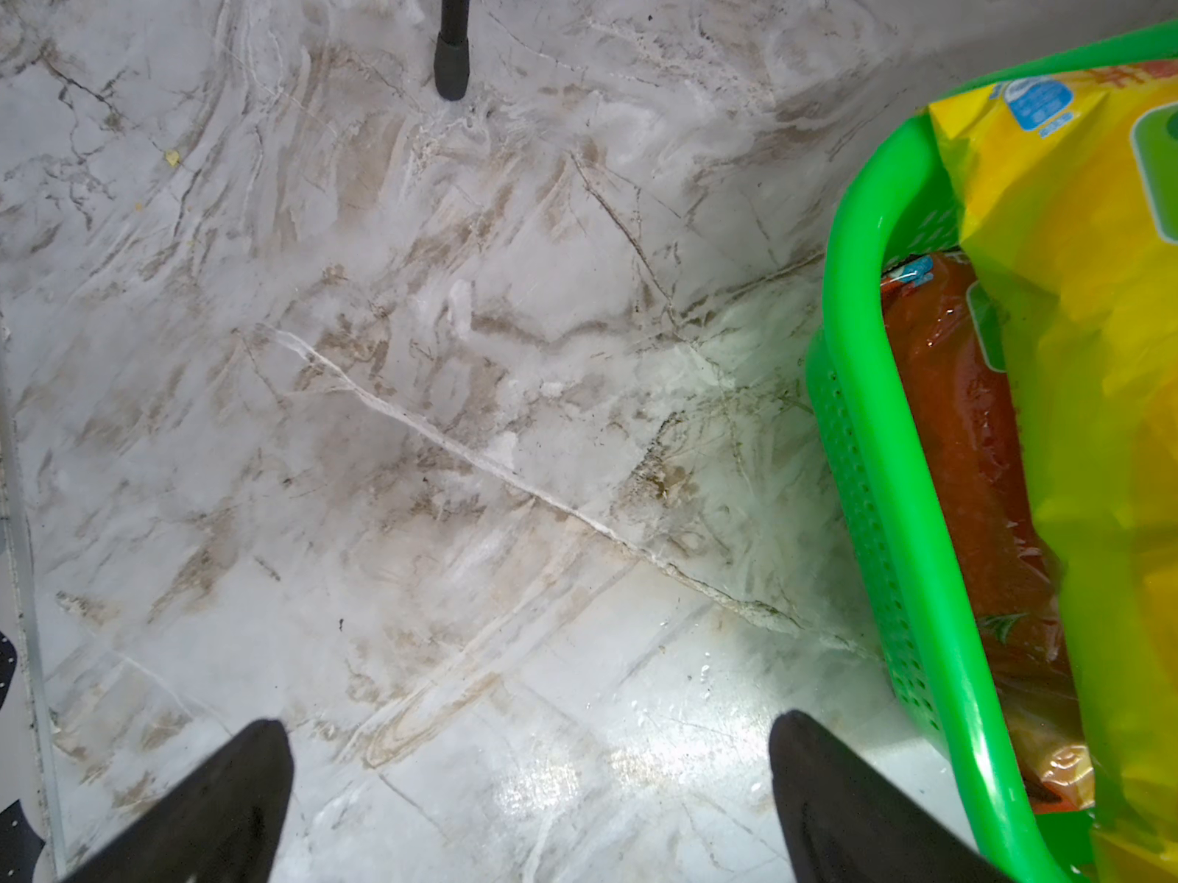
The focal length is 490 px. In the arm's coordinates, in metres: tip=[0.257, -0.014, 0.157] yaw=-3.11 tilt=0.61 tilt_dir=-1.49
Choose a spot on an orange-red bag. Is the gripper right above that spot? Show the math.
Orange-red bag: at (961, 429)
Going straight down, the gripper lands at: (538, 613)
Gap right in the picture ≈ 0.160 m
Gap up in the picture ≈ 0.073 m
Picture right, in the arm's axes = (cos(yaw), sin(yaw)) = (cos(-3.11), sin(-3.11)) = (-1.000, -0.032)
Picture up, in the arm's axes = (-sin(yaw), cos(yaw)) = (0.032, -1.000)
Move = gap right × picture right + gap up × picture up = 0.160 × (-1.000, -0.032) + 0.073 × (0.032, -1.000) = (-0.158, -0.078) m
Target = tip + move = (0.257, -0.014) + (-0.158, -0.078) = (0.099, -0.092) m
Length of the move = √((-0.158)² + (-0.078)²) = 0.176 m
Lined up (within 0.02 m)? 0.176 ≥ 0.02, so no
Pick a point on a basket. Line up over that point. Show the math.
Basket: at (878, 381)
Going straight down, the gripper lands at: (538, 613)
Gap right in the picture ≈ 0.103 m
Gap up in the picture ≈ 0.078 m
Picture right, in the arm's axes = (cos(yaw), sin(yaw)) = (cos(-3.11), sin(-3.11)) = (-1.000, -0.032)
Picture up, in the arm's axes = (-sin(yaw), cos(yaw)) = (0.032, -1.000)
Move = gap right × picture right + gap up × picture up = 0.103 × (-1.000, -0.032) + 0.078 × (0.032, -1.000) = (-0.101, -0.081) m
Target = tip + move = (0.257, -0.014) + (-0.101, -0.081) = (0.156, -0.095) m
Length of the move = √((-0.101)² + (-0.081)²) = 0.129 m
Lined up before moving (within 0.02 m)? 0.129 ≥ 0.02, so no
